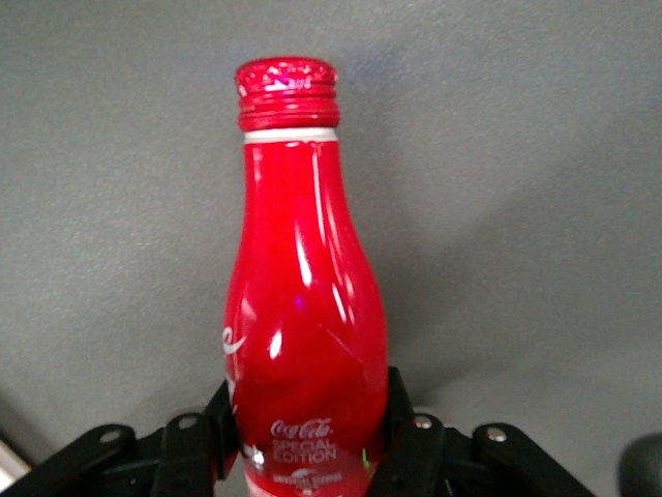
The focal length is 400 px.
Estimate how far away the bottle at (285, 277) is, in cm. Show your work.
Real size: about 3.9 cm
Edge pixels: (231, 279), (374, 276)
Size in pixels = sqrt((374 - 231)^2 + (279 - 276)^2) = 143 px
Depth = focal length * real size / size in pixels = 400 * 3.9 / 143 = 10.9 cm
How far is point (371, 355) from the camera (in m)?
0.11
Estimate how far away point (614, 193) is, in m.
0.13
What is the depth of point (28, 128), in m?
0.13
